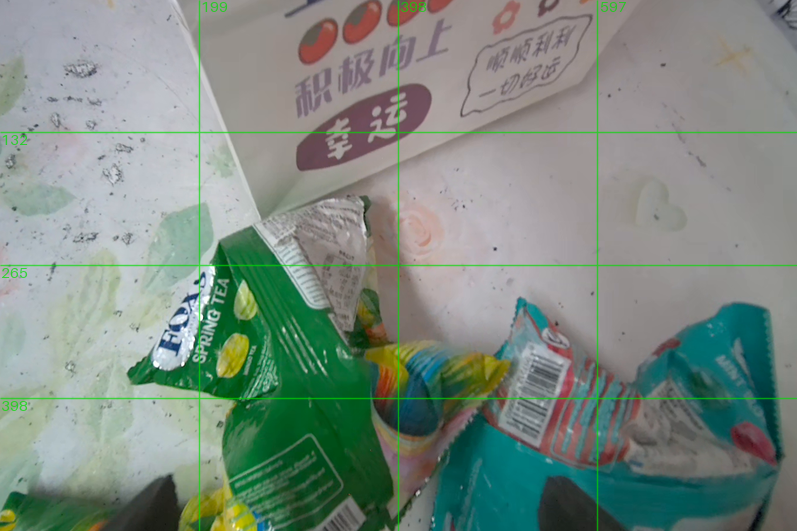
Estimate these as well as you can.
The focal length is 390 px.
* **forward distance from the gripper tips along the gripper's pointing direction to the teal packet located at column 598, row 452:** 0.038 m
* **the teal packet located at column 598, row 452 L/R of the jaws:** right
